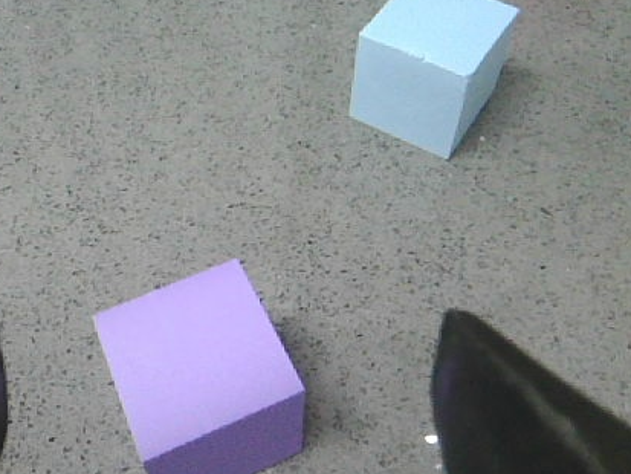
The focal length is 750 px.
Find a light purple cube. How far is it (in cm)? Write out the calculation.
Pixel: (200, 381)
Edge pixels: (126, 416), (286, 350)
Apparent size = sqrt((286 - 126)^2 + (416 - 350)^2) = 173 px
Physical size: about 6.1 cm
Distance = focal length * physical size / apparent size = 750 * 6.1 / 173 = 26.4 cm
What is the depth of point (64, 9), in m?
0.497
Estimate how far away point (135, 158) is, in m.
0.413
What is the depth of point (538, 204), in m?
0.378
